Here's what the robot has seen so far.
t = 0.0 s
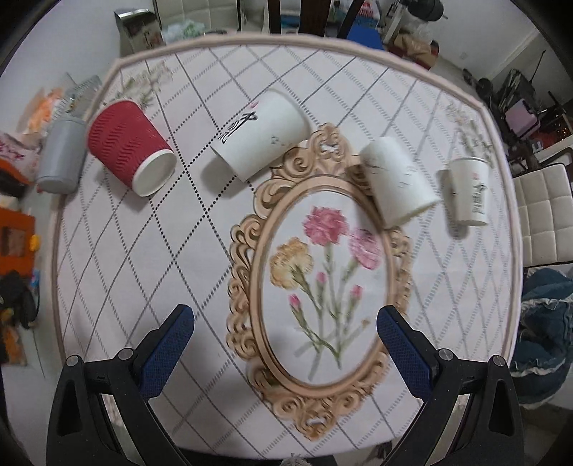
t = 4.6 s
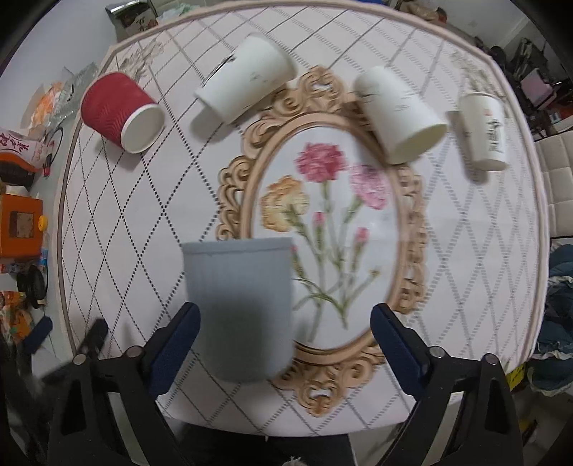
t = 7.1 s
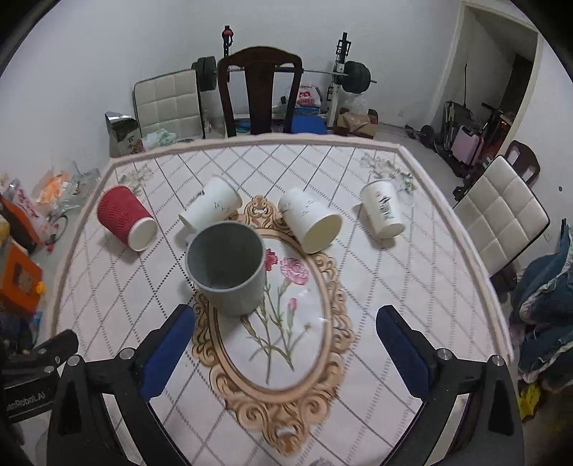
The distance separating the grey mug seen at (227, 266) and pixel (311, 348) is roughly 15.4 cm.
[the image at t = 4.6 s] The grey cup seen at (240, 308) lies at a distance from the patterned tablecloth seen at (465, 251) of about 25.8 cm.
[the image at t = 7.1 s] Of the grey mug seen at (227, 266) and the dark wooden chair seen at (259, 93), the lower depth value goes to the grey mug.
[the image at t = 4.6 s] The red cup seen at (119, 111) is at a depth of 15.4 cm.
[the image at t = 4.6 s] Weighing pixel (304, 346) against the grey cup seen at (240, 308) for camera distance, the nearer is the grey cup seen at (240, 308).
